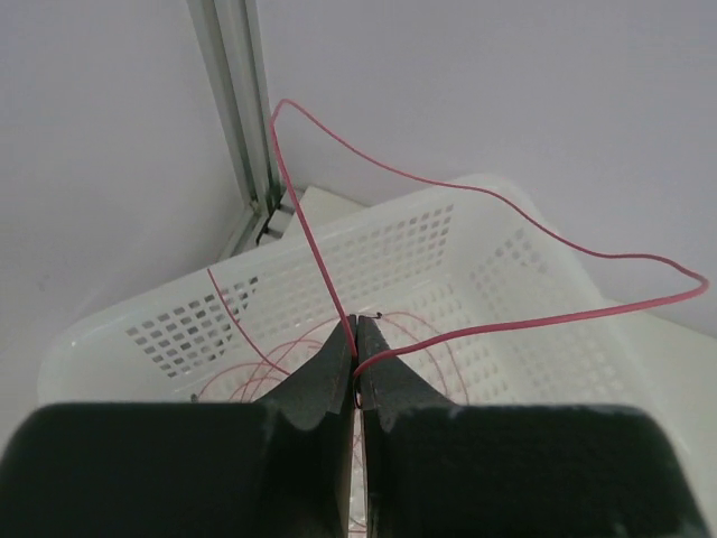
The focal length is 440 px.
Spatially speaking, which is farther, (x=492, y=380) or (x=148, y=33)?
(x=492, y=380)

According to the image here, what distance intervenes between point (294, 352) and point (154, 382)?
109 millimetres

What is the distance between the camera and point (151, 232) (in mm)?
321

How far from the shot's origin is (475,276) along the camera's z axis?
1.264 ft

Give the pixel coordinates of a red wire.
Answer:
[539, 324]

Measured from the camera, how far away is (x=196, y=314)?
1.020 ft

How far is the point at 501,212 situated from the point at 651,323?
215mm

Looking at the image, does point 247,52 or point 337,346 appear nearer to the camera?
point 337,346

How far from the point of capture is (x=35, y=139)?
0.201 metres

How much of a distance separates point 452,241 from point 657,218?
0.151 meters

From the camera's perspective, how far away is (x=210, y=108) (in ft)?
1.063

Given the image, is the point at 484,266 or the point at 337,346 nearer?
the point at 337,346

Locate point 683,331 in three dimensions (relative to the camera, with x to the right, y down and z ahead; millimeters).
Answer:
(328, 47, 411)

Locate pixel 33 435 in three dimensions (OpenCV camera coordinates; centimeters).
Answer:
(-2.4, 1.2, 3.4)

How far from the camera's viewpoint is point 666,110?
235 mm

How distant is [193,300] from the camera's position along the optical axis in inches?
11.50

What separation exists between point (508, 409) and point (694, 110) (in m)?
0.283

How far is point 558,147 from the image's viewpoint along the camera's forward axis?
11.25 inches
